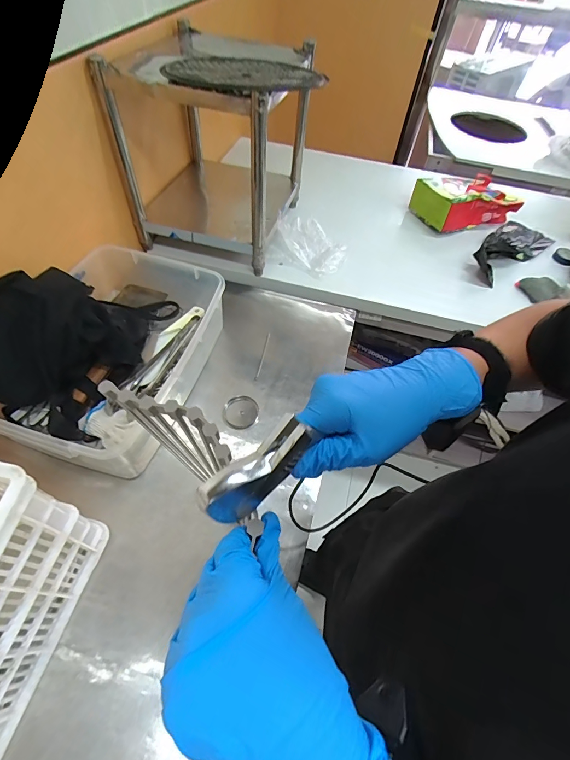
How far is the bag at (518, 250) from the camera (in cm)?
103.2
